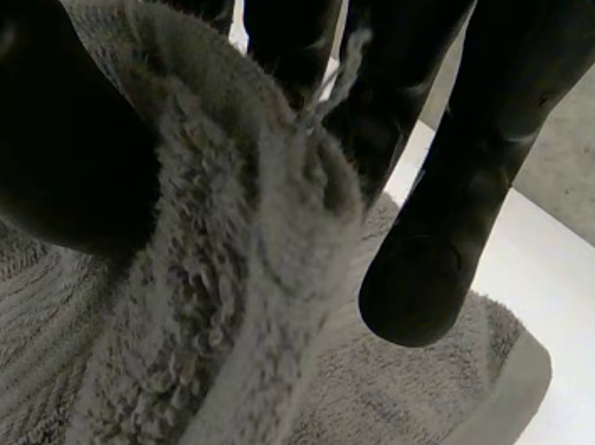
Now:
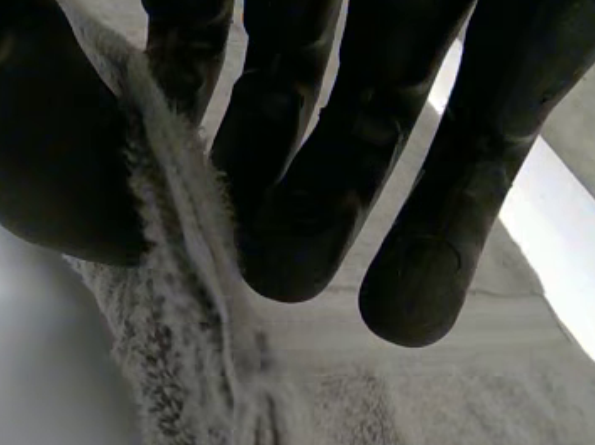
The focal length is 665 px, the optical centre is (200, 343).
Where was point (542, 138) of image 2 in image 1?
hidden
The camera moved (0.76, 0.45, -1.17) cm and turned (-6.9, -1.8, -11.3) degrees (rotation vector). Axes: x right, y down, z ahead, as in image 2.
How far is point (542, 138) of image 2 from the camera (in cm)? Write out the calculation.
Match in image 1: hidden, so can't triangulate
Depth by eye: about 63.0 cm
